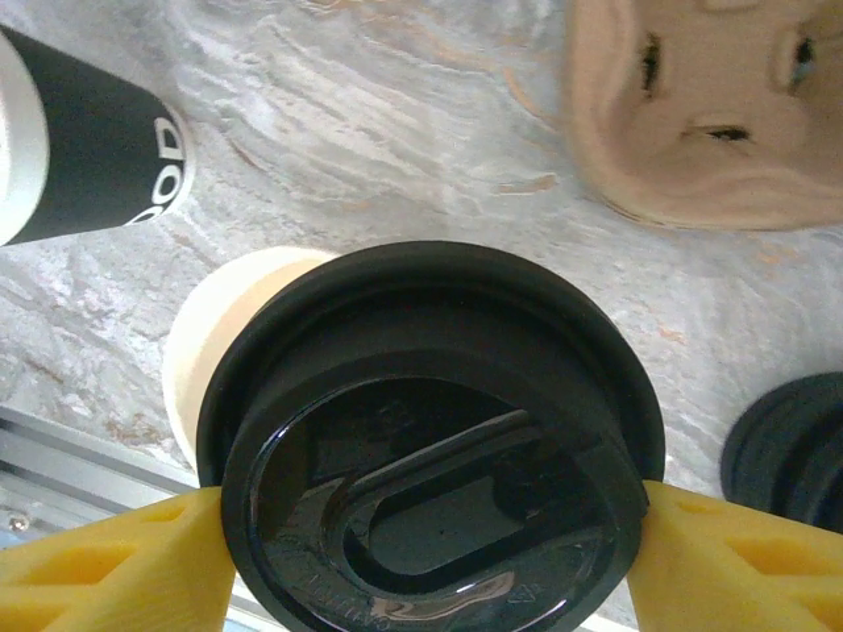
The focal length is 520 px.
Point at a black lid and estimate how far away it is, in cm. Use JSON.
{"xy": [443, 421], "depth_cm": 7.9}
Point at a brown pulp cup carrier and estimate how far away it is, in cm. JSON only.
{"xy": [704, 119], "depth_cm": 17.5}
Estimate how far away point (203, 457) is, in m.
0.094
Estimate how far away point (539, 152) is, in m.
0.222
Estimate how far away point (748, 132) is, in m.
0.174
